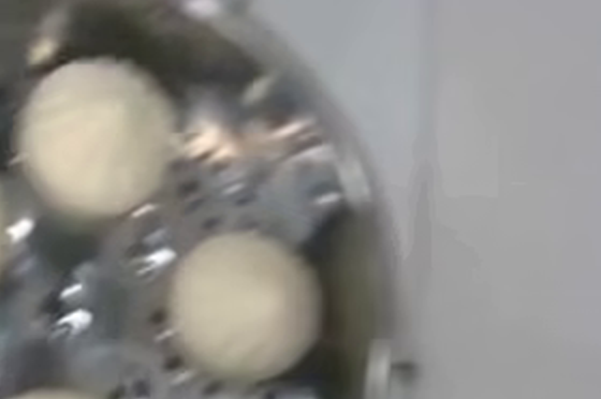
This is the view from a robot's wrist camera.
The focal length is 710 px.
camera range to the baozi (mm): 324
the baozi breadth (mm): 74
